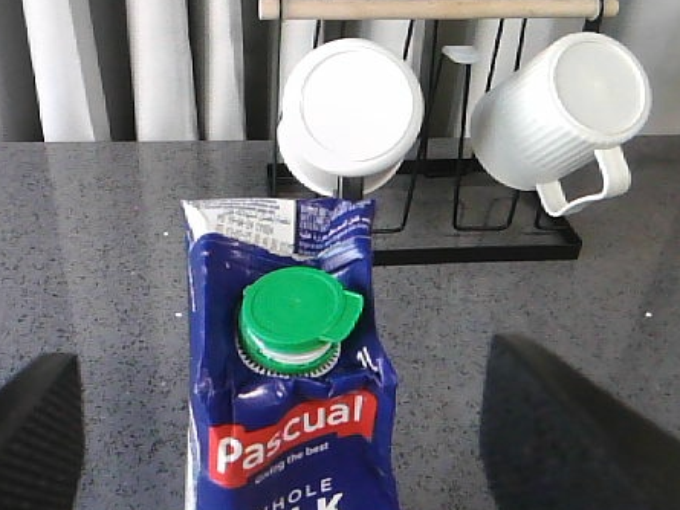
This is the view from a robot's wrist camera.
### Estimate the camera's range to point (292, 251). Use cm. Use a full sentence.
Looking through the camera, point (292, 251) is about 24.1 cm away.

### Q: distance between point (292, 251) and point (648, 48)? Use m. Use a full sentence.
distance from point (292, 251) to point (648, 48) is roughly 0.585 m

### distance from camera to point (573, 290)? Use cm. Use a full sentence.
The estimated depth of point (573, 290) from the camera is 54.3 cm.

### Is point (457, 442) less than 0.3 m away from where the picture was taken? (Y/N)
N.

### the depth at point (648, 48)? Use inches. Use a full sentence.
Point (648, 48) has a depth from the camera of 27.7 in.

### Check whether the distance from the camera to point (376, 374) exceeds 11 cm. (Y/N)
Y.

